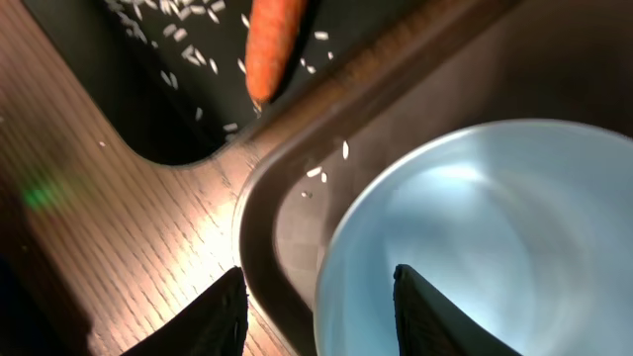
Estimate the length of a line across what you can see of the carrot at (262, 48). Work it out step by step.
Actual size ≈ 1.8 cm
Opposite edges: (247, 46), (291, 52)
Size in pixels = sqrt((291 - 247)^2 + (52 - 46)^2) = 44 px
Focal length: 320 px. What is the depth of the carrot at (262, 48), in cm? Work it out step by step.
Distance = focal length * actual size / size in pixels = 320 * 1.8 / 44 = 13.1 cm
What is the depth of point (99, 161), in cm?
16.2
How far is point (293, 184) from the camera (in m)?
0.14
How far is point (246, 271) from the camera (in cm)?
13.8
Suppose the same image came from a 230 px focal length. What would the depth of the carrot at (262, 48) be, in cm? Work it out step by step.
Distance = focal length * actual size / size in pixels = 230 * 1.8 / 44 = 9.4 cm
